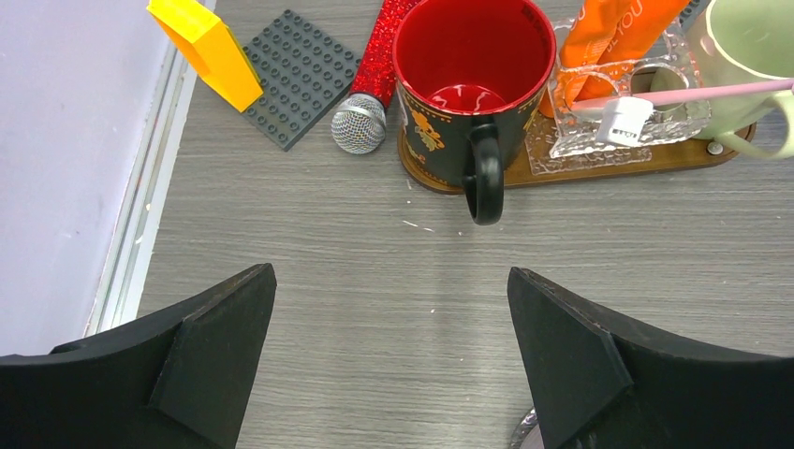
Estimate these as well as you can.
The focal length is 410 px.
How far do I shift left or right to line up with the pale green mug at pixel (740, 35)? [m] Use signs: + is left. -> -0.274
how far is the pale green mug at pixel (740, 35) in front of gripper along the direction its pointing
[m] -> 0.234
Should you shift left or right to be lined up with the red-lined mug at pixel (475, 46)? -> right
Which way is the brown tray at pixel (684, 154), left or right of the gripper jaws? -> right
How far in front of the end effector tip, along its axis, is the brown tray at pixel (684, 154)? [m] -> 0.180
